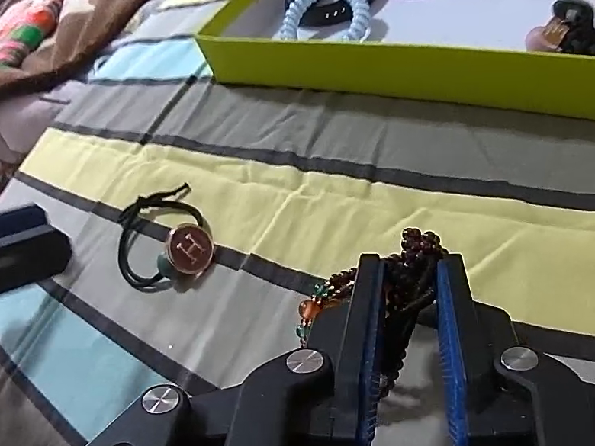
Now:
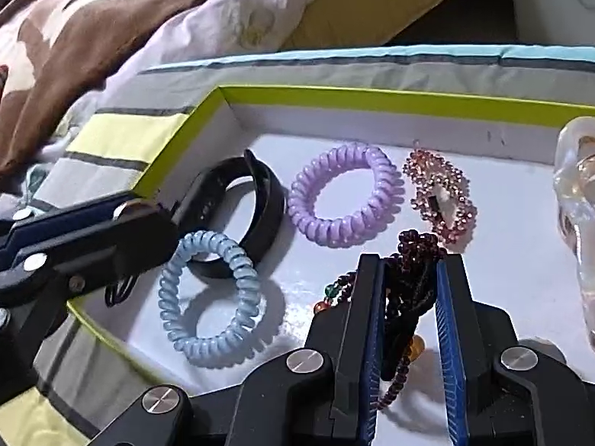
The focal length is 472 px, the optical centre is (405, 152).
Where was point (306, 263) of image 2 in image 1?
[399, 8]
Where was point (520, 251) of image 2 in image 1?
out of view
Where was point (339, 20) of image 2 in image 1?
out of view
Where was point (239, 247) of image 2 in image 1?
out of view
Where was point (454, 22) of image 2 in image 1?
out of view
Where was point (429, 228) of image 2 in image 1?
out of view
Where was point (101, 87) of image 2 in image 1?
out of view
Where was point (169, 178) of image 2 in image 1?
out of view
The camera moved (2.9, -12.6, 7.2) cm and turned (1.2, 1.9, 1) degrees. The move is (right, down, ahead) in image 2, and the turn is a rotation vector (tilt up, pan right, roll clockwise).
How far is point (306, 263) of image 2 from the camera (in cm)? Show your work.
In image 1: (399, 8)
Lens distortion: small
With the camera's turn undone = (399, 8) rotated by (-1.2, -1.9, -1) degrees = (381, 19)
Parallax in y = 19 − 263 = -244 px
Pixels from centre = 19 − 152 = -133 px
Depth = (focal length × move down − pixels from centre × move ahead) ÷ parallax = (472 × (-12.6) − (-133) × 7.2) ÷ (-244) = (-5947.2 − (-957.6)) ÷ (-244) = -4989.6 ÷ (-244) = 20.4 cm
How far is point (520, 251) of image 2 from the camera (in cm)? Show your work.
In image 1: out of view, so can't triangulate
Depth ≈ 17.8 cm
